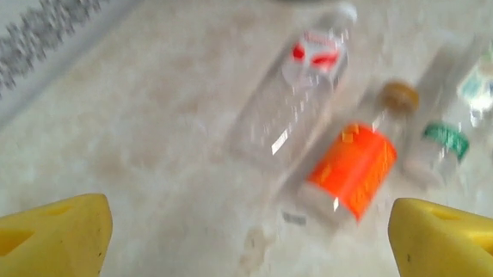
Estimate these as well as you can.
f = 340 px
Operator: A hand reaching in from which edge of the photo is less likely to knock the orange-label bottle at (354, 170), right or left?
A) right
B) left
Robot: B) left
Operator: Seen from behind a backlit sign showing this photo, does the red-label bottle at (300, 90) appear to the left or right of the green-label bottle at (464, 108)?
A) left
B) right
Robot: B) right
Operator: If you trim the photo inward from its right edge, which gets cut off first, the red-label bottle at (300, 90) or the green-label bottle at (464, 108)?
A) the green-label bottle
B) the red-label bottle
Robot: A) the green-label bottle
